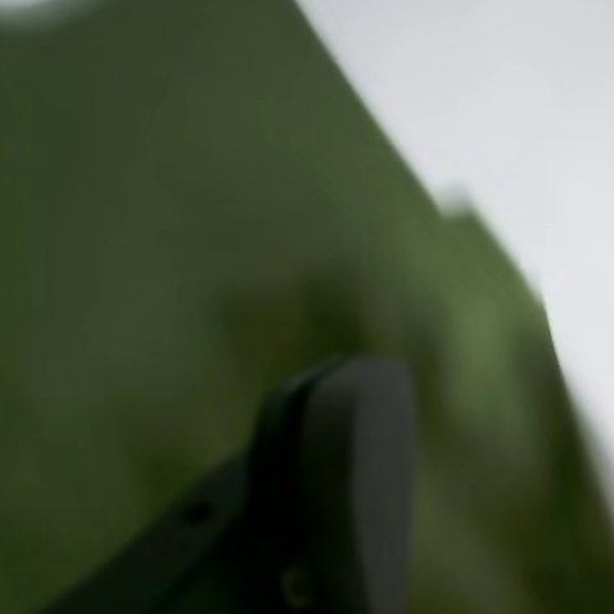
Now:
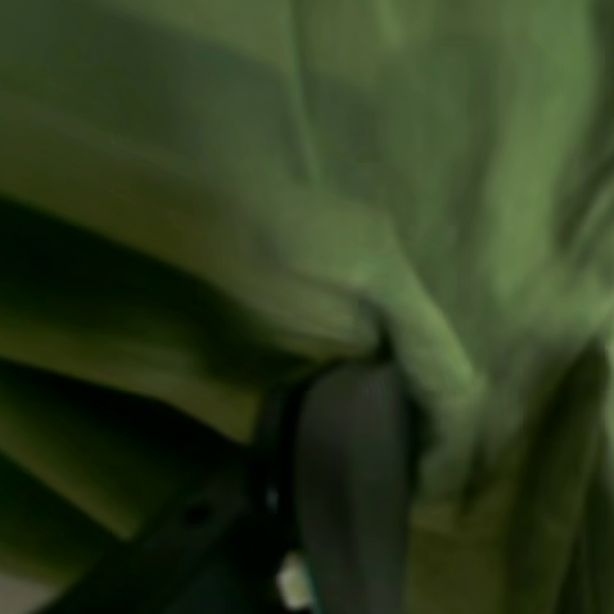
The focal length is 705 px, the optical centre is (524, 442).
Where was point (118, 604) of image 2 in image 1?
on the gripper
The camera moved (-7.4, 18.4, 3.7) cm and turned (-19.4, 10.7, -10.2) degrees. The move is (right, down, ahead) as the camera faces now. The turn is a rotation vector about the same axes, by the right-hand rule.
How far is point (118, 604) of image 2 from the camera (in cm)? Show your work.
Same point in image 1: it moves with the camera, so can't triangulate
Estimated depth ≈ 6.7 cm
